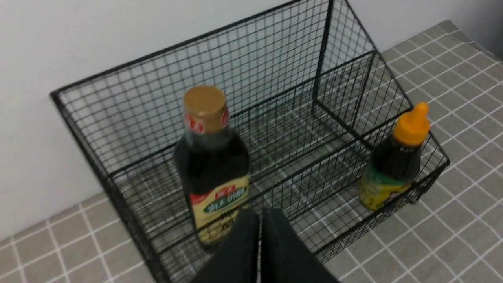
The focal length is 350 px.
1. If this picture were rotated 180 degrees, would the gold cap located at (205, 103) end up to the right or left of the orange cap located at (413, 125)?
right
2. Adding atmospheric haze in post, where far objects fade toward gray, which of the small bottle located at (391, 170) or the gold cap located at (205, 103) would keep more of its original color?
the gold cap
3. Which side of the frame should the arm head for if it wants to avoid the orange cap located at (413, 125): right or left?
left
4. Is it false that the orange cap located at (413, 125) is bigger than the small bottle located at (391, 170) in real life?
yes
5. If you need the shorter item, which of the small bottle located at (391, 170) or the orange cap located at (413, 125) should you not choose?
the small bottle
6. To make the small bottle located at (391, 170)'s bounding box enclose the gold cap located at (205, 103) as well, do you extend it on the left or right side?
left
